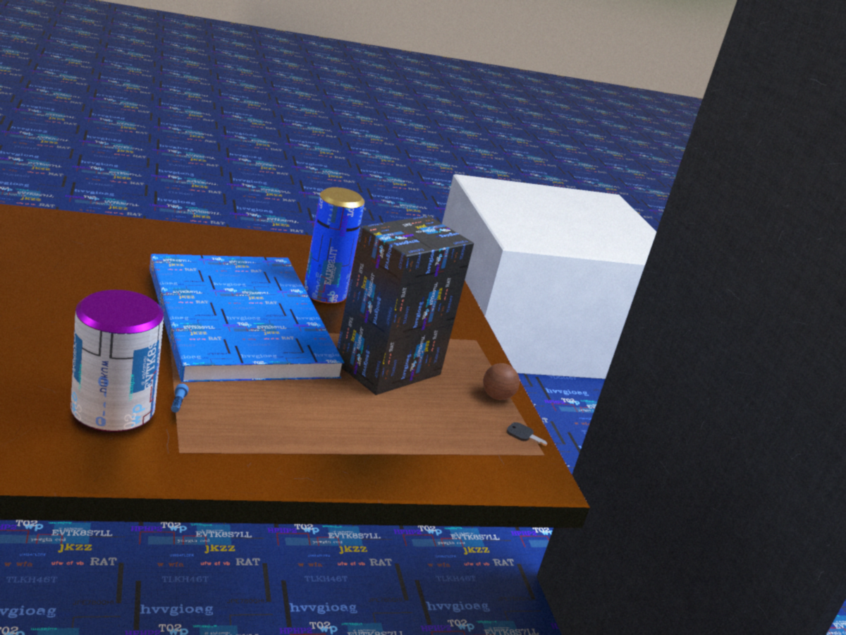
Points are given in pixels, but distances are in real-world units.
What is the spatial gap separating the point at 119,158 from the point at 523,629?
217.3 cm

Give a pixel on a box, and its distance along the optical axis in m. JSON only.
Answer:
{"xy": [402, 302], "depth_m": 0.967}

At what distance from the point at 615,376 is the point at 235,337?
0.752 meters

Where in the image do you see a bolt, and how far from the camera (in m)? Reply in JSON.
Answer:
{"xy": [179, 396], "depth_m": 0.920}

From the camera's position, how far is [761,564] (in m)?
1.177

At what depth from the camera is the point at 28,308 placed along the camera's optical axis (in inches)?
40.18

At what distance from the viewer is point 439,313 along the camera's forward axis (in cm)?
102.0

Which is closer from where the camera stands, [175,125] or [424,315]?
[424,315]

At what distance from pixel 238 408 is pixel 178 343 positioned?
103 mm

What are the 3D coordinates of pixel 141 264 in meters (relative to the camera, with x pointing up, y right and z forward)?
(0.064, -0.339, 1.161)

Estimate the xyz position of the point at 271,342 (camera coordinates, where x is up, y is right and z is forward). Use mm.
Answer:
(-27, -160, 1024)

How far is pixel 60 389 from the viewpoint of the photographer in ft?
2.977

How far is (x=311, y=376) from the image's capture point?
3.330 ft

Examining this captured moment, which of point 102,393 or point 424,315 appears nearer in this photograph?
point 102,393

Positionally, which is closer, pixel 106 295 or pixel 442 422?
pixel 106 295

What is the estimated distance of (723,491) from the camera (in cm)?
126.1

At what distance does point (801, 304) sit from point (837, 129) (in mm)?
205

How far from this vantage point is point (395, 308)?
3.166 feet

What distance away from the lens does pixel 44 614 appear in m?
1.484
